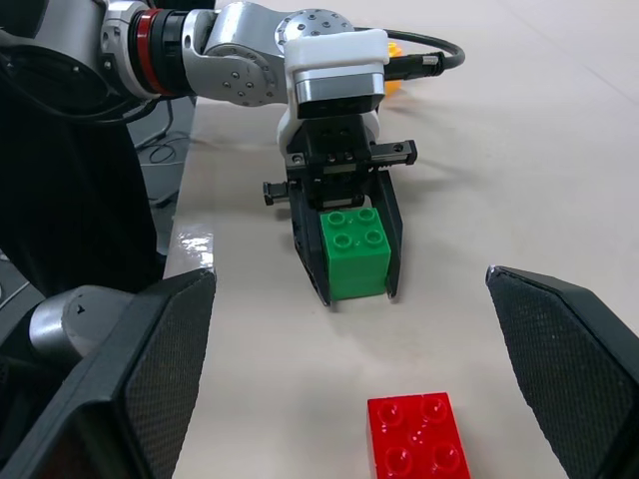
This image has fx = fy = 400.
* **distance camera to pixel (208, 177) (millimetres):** 300
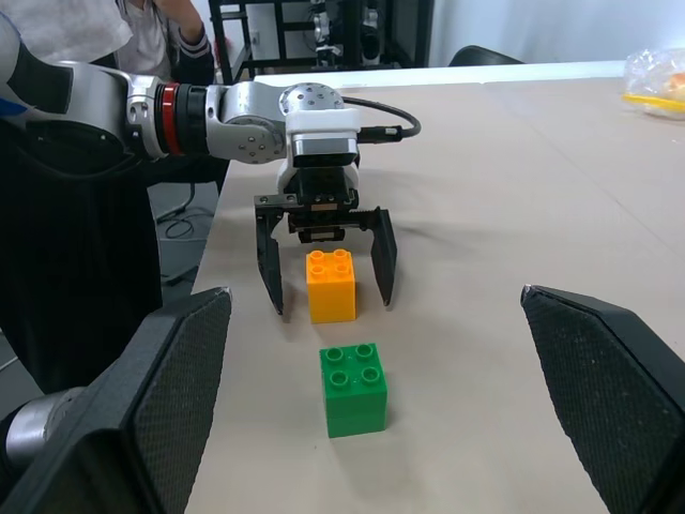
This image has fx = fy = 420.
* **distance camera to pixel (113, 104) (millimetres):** 315
